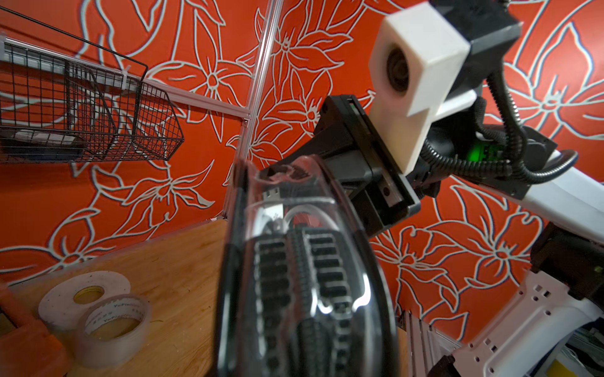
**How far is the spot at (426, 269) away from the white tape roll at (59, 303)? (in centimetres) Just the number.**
84.7

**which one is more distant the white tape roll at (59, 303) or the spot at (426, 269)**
spot at (426, 269)

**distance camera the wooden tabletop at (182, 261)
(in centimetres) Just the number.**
56.8

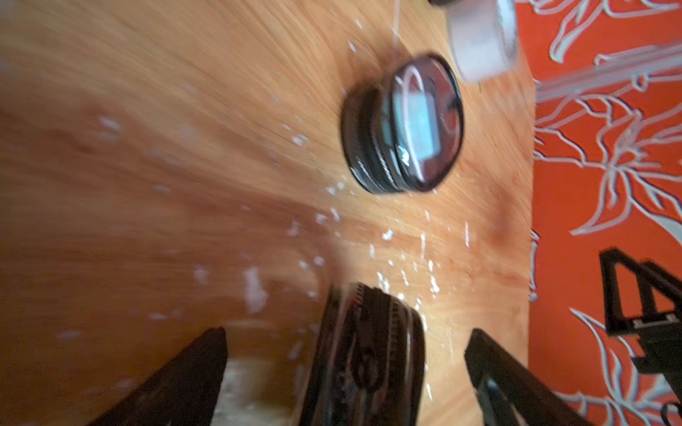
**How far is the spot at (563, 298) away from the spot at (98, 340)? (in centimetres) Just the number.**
76.9

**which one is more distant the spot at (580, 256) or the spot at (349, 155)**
spot at (580, 256)

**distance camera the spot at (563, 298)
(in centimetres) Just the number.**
55.1

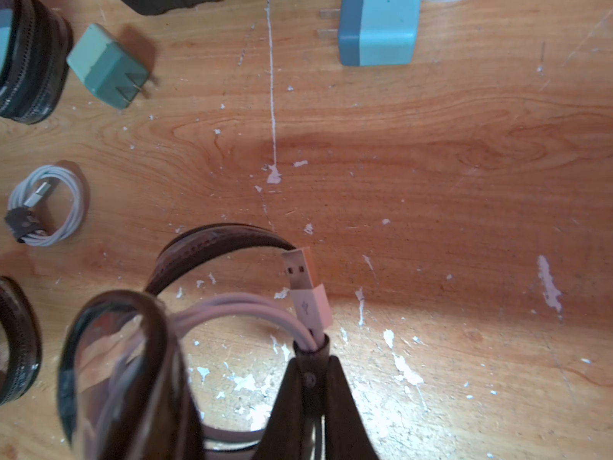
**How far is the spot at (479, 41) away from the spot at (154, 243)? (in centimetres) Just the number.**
26.0

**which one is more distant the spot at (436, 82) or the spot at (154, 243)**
spot at (154, 243)

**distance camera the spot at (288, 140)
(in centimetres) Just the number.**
18.2

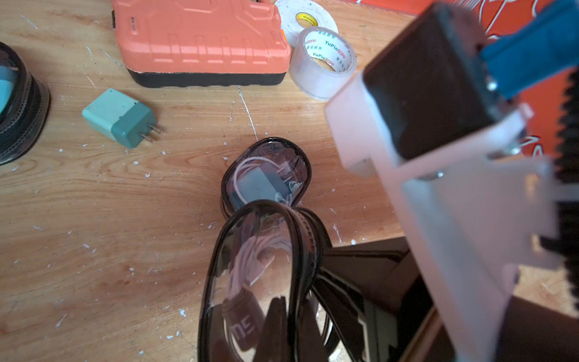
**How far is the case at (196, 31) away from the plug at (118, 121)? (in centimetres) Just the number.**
12.3

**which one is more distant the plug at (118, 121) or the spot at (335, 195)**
spot at (335, 195)

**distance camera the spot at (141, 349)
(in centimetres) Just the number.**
18.6

